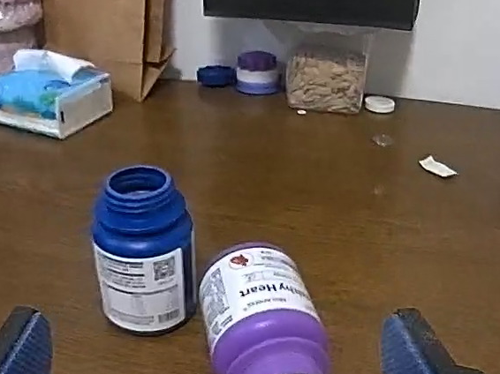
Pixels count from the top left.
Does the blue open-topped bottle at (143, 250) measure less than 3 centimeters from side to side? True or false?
False
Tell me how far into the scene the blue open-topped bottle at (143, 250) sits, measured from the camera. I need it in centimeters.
About 30.5 centimeters.
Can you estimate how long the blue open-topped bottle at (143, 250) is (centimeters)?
Approximately 10.6 centimeters.
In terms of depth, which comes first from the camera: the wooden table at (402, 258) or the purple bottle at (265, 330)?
I'd say the purple bottle.
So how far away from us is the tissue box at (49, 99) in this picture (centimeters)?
Approximately 59.8 centimeters.
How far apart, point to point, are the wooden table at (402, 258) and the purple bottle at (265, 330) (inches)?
7.4 inches or so.
